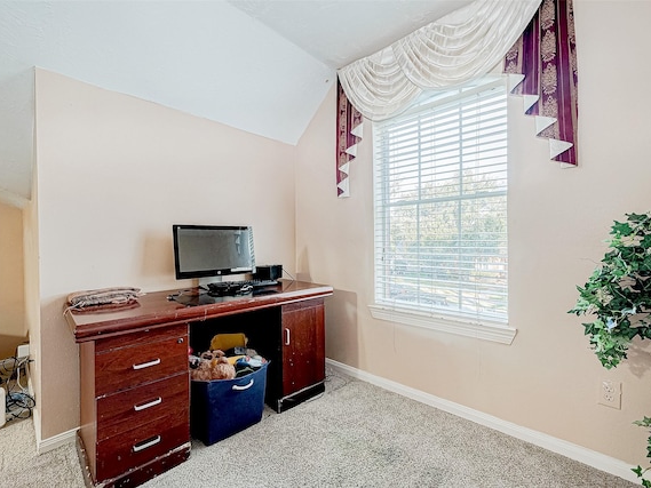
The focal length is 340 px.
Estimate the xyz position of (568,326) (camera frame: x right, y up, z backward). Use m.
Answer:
(1.30, -0.44, -1.76)

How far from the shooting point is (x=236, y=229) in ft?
8.58

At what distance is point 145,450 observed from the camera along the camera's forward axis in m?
1.72

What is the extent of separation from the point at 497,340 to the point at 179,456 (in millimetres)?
1921

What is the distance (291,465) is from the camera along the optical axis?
1785 millimetres

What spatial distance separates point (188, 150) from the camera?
2.55m

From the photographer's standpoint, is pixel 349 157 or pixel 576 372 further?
pixel 349 157

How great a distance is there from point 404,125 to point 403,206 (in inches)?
24.2

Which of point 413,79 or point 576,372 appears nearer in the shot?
point 576,372

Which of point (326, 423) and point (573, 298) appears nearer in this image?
point (573, 298)

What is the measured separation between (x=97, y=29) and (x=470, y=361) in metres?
2.95

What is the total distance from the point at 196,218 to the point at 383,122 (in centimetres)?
163

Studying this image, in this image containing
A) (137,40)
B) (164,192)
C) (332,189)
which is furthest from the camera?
(332,189)

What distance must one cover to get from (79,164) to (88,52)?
2.09 feet

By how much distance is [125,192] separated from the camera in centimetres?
225

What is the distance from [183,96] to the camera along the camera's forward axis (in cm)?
243

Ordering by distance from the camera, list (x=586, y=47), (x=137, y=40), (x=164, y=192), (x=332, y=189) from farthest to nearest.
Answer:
(x=332, y=189) > (x=164, y=192) > (x=137, y=40) > (x=586, y=47)

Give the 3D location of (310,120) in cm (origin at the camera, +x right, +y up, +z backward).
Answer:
(-13, 117, -317)

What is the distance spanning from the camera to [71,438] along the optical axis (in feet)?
6.72

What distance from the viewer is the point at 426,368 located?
2396 mm

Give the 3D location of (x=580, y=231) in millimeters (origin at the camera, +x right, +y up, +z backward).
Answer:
(1336, 66, -1706)

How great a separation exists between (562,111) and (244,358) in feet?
7.78

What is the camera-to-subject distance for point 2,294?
10.7 feet
